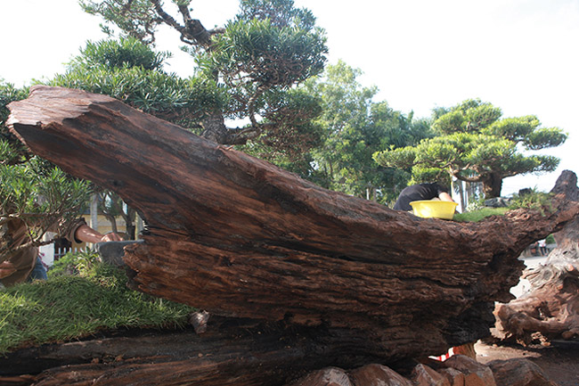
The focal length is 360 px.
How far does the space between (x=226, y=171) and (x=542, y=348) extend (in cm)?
525

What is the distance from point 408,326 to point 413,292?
14.3 inches

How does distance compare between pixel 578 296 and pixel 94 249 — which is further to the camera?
pixel 578 296

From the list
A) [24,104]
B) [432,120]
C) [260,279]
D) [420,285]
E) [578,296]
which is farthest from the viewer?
[432,120]

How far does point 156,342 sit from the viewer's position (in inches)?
79.0

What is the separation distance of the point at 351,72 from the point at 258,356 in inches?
627

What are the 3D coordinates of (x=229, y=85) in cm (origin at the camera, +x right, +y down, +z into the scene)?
(-88, -158, 527)

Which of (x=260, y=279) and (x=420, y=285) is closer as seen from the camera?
(x=260, y=279)

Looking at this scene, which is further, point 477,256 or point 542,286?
point 542,286

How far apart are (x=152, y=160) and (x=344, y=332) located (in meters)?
1.68

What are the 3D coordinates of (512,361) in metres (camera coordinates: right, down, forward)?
(1.80, 1.36, 2.90)

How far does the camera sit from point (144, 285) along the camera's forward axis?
1784 mm

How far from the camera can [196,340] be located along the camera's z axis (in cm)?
210

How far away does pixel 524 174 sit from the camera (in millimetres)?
6113

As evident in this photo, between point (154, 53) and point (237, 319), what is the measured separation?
3.96 m

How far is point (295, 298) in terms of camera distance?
85.1 inches

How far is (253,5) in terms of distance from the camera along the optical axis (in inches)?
231

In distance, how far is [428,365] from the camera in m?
2.78

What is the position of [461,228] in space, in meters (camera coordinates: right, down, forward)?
(1.33, 0.28, 2.78)

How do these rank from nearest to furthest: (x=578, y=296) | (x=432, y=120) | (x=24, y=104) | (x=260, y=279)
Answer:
(x=24, y=104) → (x=260, y=279) → (x=578, y=296) → (x=432, y=120)

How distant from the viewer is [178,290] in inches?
73.6

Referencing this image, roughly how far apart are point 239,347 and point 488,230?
218 centimetres

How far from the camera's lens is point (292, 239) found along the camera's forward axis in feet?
6.86
